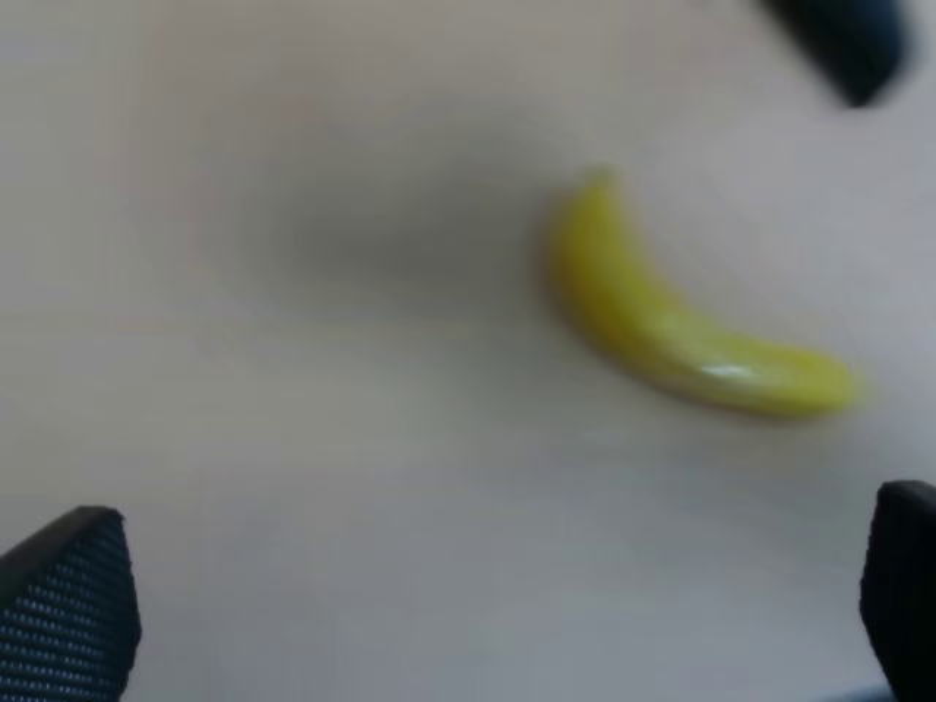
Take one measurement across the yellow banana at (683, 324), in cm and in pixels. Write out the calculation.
Physical size ≈ 14.7 cm
Endpoints: (561, 223), (794, 416)
Apparent size = sqrt((794 - 561)^2 + (416 - 223)^2) = 303 px
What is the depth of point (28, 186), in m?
0.337
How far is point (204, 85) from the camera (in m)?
0.373
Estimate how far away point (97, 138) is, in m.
0.352
